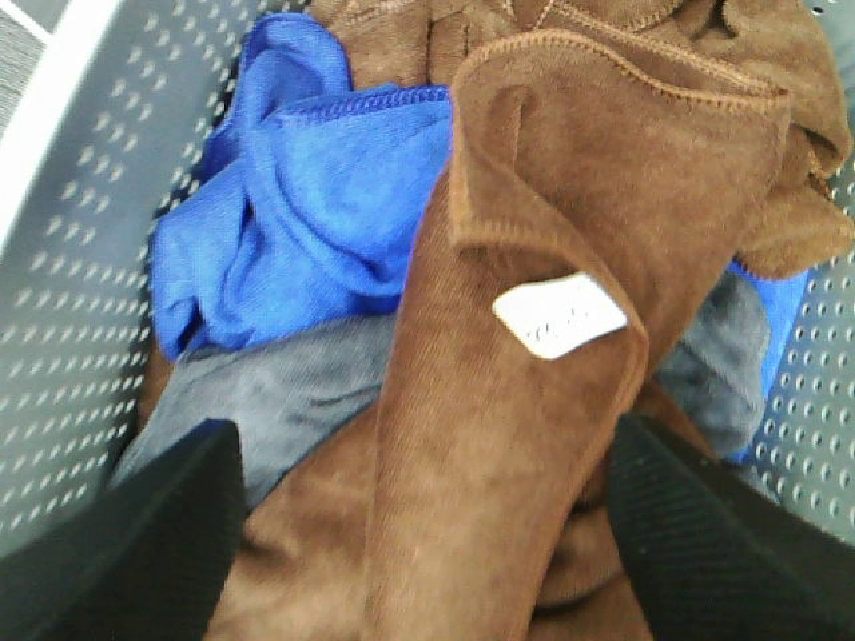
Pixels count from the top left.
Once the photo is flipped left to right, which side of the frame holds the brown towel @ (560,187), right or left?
left
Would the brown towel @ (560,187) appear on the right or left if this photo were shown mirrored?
left
